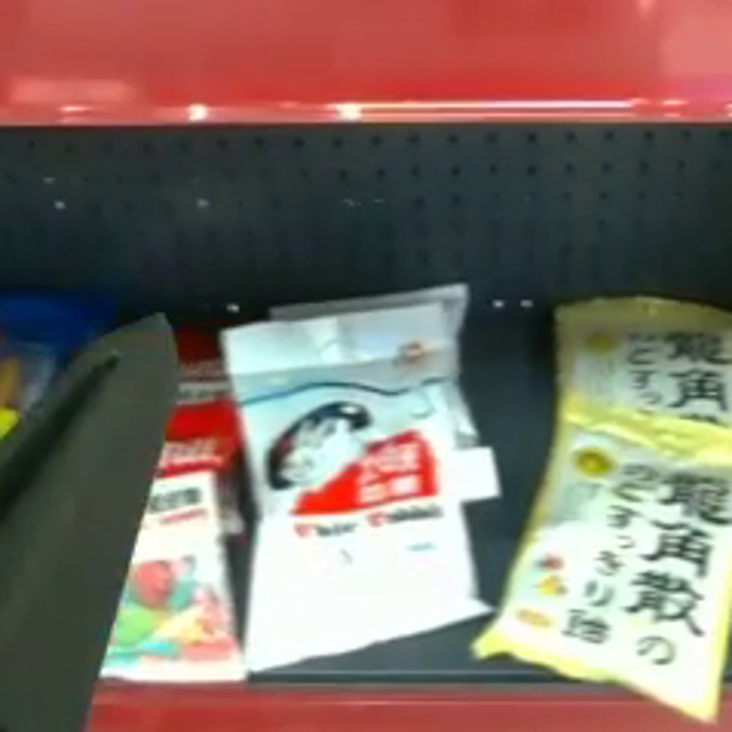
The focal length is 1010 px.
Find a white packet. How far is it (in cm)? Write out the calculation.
Position in the image: (347, 460)
Edge pixels: (331, 320), (365, 643)
Apparent span = sqrt((365 - 331)^2 + (643 - 320)^2) = 325 px
Real span: about 20.8 cm
Distance from the camera = focal length * real span / apparent span = 1010 * 20.8 / 325 = 64.6 cm
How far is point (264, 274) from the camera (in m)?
0.73
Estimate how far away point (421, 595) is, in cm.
58.3
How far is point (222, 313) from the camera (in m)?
0.75
